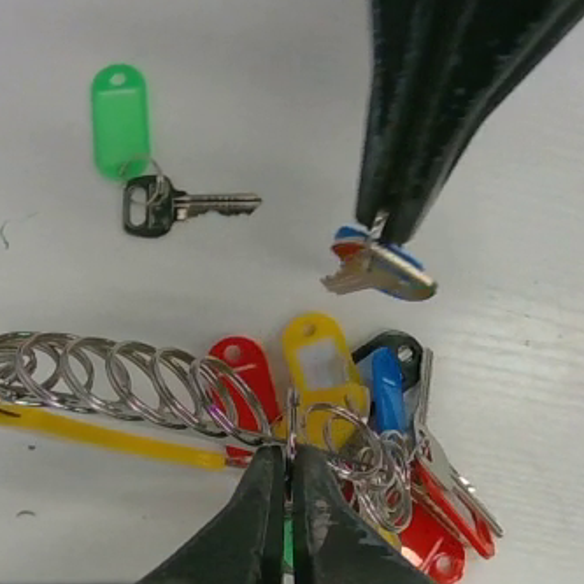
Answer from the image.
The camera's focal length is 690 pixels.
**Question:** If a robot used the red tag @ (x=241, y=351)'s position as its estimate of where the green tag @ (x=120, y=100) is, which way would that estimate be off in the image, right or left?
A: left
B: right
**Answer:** B

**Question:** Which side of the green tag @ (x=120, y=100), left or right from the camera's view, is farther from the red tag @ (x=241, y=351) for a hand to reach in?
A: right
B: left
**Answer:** B

